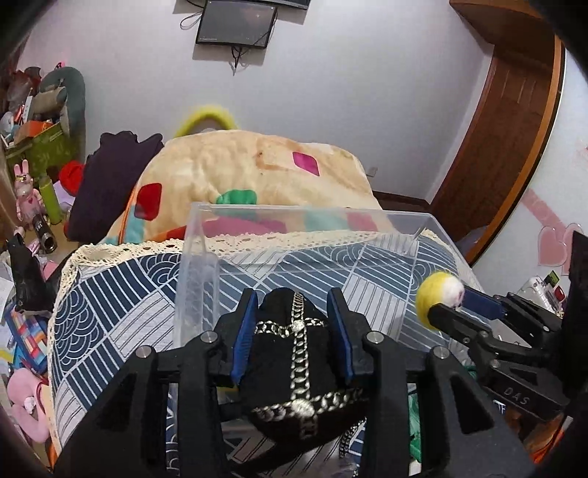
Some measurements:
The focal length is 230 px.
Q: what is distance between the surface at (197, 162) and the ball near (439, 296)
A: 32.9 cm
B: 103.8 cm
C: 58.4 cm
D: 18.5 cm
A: C
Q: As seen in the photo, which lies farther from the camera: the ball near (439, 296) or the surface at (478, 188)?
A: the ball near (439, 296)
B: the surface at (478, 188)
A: B
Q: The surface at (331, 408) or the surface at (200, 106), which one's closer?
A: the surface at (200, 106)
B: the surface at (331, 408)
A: B
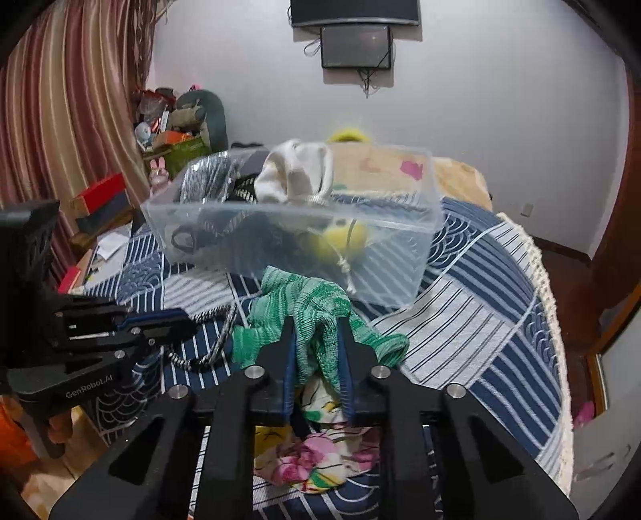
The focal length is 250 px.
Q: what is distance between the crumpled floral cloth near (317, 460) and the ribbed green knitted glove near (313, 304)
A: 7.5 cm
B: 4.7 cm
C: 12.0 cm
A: A
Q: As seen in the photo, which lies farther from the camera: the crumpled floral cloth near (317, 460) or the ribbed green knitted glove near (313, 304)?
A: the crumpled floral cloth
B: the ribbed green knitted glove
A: B
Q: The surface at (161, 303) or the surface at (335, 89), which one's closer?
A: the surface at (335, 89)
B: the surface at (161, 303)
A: B
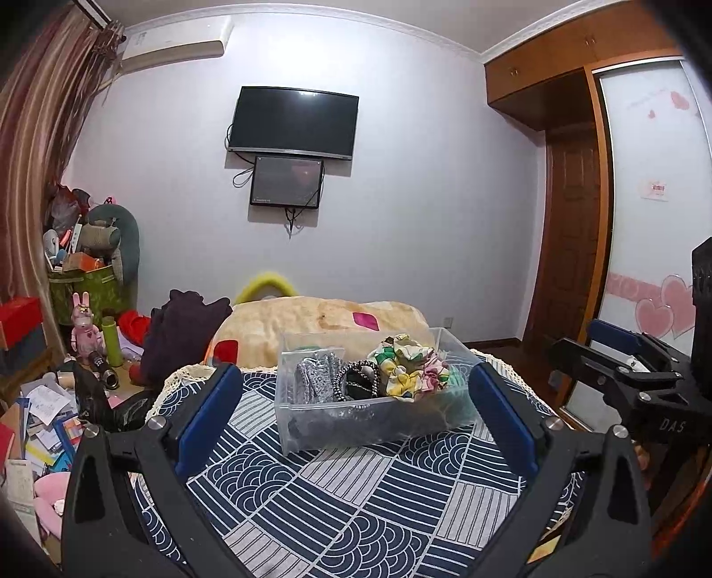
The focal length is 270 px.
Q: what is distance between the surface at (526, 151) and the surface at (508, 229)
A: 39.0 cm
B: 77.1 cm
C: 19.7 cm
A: B
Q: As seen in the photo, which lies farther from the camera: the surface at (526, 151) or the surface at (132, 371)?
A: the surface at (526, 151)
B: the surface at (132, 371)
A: A
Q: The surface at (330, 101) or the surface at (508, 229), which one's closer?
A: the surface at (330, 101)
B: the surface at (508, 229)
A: A
